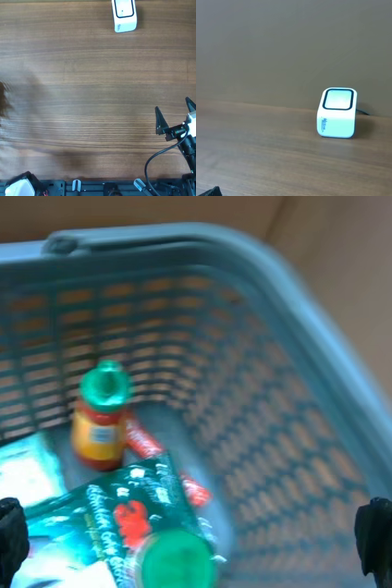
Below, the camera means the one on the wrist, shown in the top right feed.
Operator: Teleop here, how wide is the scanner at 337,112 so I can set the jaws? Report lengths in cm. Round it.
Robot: 9 cm
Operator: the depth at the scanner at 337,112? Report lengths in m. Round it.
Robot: 0.51 m
